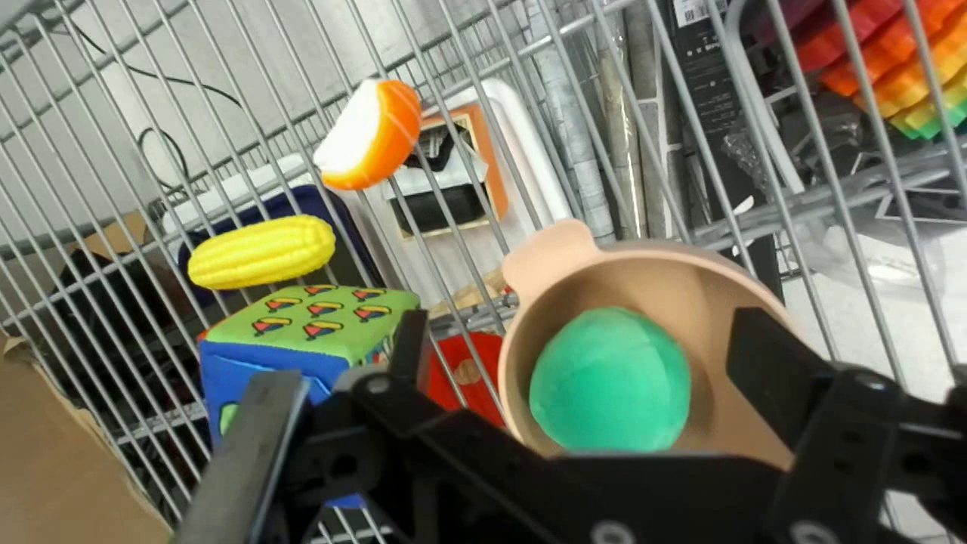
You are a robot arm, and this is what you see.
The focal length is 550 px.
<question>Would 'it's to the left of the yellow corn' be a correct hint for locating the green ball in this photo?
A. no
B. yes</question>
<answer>A</answer>
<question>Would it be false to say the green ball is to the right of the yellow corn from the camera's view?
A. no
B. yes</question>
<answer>A</answer>
